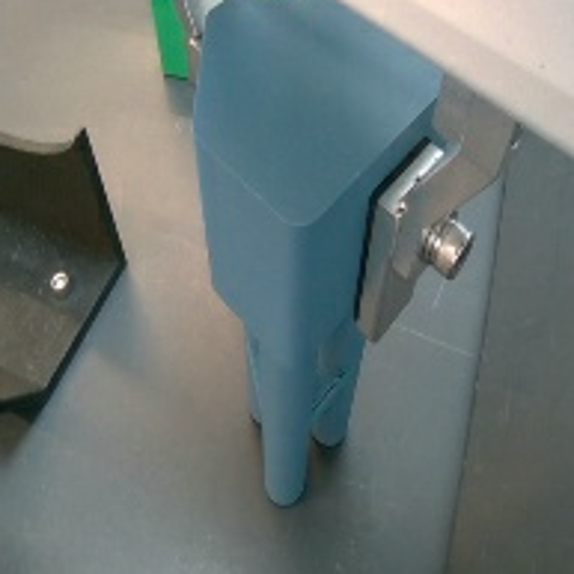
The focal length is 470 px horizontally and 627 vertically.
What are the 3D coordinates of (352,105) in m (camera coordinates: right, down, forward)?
(0.017, -0.036, 0.124)

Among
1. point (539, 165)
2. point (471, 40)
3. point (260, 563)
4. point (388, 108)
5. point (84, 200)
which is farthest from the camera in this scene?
point (539, 165)

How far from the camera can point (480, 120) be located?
101mm

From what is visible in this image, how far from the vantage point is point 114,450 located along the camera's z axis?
0.743 feet

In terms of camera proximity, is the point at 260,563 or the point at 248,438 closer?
the point at 260,563

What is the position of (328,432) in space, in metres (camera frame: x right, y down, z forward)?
(0.020, 0.052, 0.220)

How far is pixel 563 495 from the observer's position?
0.172 metres

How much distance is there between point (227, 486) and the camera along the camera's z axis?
0.218 meters

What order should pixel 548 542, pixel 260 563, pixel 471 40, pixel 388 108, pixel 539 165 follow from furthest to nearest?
pixel 539 165, pixel 260 563, pixel 548 542, pixel 388 108, pixel 471 40

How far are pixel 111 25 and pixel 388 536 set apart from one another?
392 millimetres

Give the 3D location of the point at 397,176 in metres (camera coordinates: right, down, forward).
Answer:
(0.030, -0.022, 0.127)

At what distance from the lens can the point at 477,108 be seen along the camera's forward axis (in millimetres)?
100

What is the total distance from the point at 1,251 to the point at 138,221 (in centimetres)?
8.3

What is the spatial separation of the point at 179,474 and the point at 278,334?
111 millimetres

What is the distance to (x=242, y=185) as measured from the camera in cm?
11.8

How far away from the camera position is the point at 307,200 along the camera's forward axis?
0.113 metres

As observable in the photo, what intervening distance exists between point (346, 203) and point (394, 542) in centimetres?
13.9

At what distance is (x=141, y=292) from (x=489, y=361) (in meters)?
0.194

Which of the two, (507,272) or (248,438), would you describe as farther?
(507,272)

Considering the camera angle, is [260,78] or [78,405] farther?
[78,405]

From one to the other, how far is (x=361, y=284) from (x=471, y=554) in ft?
0.354

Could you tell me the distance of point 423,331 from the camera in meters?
0.260

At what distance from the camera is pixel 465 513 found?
19.9cm
